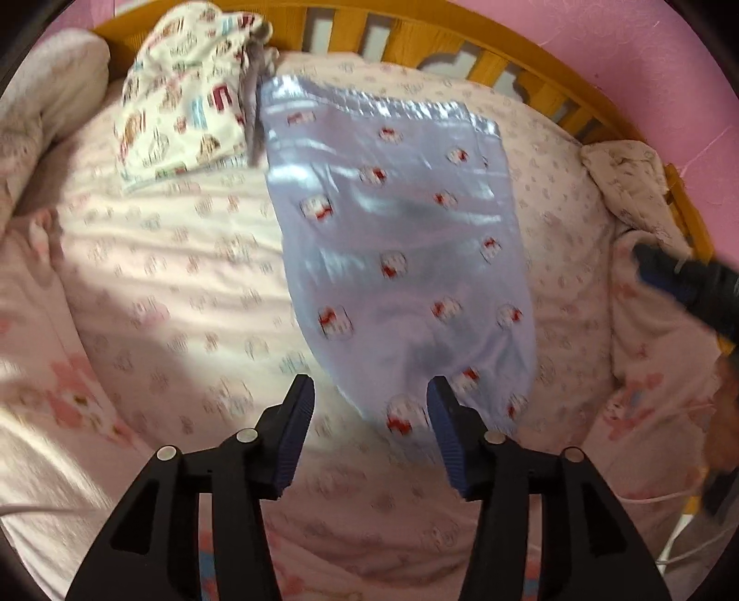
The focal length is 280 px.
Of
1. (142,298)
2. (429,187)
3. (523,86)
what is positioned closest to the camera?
(142,298)

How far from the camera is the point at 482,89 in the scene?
1.150 feet

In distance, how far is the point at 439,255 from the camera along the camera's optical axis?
0.28 meters

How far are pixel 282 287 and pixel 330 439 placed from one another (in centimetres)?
13.5

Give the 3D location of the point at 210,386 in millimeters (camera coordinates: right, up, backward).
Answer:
(-130, -64, -200)

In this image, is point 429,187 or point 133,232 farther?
point 429,187

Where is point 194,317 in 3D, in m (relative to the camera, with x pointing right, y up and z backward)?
(-0.149, -0.009, -0.210)

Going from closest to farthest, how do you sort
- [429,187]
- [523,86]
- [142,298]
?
[142,298]
[429,187]
[523,86]

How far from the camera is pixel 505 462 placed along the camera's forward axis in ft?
0.21

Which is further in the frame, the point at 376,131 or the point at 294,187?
the point at 376,131

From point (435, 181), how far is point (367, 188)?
0.270 ft

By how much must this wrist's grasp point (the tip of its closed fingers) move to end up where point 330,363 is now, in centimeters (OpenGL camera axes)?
(-3.0, -0.8, -8.3)

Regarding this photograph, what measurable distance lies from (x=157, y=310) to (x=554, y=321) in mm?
441

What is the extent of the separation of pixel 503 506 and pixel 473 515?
24.7cm

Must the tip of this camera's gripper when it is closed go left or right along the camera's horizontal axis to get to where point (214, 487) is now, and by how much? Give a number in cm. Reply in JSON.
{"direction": "left", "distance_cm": 3.9}

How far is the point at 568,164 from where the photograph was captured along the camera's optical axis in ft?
1.26

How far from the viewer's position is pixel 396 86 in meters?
0.32

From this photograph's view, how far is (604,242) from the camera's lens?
1.211ft

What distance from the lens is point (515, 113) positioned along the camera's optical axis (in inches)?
14.65

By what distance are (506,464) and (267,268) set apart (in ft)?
0.76

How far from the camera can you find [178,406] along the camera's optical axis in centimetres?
18.6

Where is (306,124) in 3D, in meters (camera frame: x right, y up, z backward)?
(-0.062, 0.181, -0.233)

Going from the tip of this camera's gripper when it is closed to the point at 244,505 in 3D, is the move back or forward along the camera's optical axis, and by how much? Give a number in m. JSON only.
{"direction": "back", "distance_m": 0.081}

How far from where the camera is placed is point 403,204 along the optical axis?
27.9 cm

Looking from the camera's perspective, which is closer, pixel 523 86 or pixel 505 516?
pixel 505 516

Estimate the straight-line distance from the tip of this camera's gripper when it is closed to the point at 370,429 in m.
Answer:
0.12

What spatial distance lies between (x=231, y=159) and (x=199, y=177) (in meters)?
0.05
